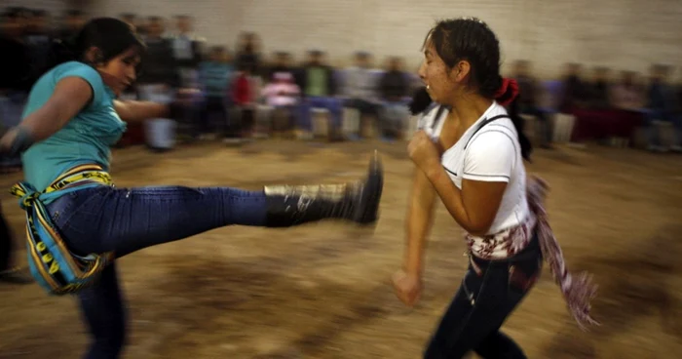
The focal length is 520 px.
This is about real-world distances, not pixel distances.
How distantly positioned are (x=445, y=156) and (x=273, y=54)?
957 centimetres

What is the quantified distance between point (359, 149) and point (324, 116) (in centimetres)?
106

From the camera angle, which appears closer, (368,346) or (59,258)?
(59,258)

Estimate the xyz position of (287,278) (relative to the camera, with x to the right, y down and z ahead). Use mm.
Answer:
(-388, 722, 3832)

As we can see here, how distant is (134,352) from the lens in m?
2.86

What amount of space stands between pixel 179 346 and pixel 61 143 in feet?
5.26

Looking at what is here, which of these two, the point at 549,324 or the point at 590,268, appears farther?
the point at 590,268

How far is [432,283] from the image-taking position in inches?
151

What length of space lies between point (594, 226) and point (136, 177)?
517 centimetres

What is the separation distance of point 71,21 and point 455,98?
7.51 m

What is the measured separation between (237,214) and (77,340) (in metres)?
1.84

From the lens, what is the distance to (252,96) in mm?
8742

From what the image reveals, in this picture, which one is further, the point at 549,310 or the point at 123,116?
the point at 549,310

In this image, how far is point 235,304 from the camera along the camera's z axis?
11.3 ft

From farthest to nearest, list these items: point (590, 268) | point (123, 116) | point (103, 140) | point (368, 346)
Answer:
point (590, 268) → point (368, 346) → point (123, 116) → point (103, 140)

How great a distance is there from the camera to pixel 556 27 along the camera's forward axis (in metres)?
10.3

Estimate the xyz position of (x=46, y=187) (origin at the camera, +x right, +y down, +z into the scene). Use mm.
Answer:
(-957, 27, 1705)

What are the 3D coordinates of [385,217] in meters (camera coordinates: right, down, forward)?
(0.44, 0.38, 5.27)

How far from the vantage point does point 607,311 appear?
3.49m

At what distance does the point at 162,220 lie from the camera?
5.60ft

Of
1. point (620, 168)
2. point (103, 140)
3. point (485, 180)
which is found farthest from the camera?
point (620, 168)

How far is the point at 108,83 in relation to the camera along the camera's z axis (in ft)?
6.03

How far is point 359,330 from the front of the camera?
10.3 ft
